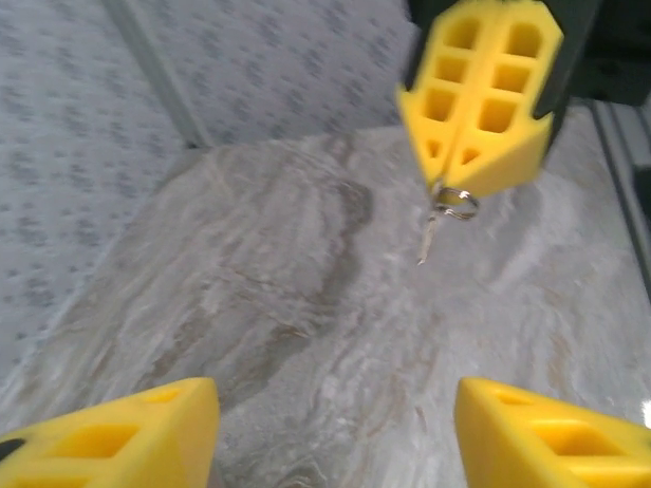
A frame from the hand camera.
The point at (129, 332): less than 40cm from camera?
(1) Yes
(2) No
2
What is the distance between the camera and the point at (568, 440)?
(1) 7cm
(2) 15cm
1
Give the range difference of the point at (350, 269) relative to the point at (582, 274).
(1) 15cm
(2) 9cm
2
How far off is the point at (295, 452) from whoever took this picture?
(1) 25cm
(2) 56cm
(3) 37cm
3
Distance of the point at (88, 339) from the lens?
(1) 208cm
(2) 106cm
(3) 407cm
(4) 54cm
4
